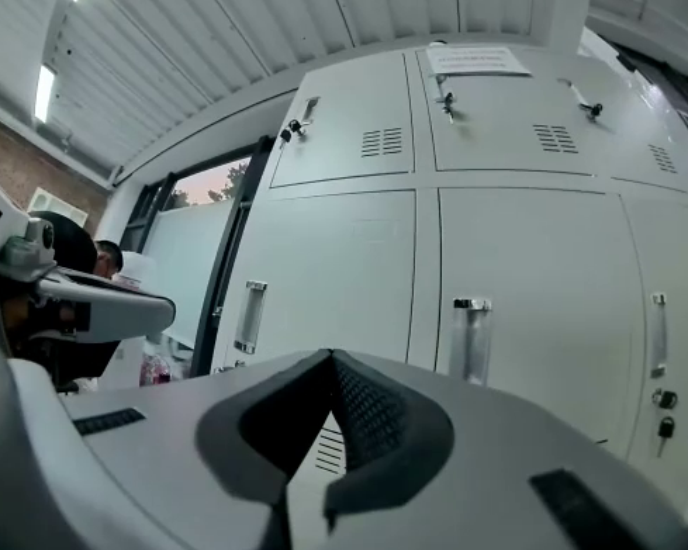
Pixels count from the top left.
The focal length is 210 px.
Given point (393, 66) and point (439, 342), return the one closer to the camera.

point (439, 342)

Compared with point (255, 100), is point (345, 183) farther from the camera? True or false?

false

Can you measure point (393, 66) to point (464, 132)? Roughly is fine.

29 cm

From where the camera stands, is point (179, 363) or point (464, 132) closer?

point (464, 132)

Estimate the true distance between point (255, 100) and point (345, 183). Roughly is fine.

170 cm

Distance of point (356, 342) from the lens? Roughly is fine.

25 cm

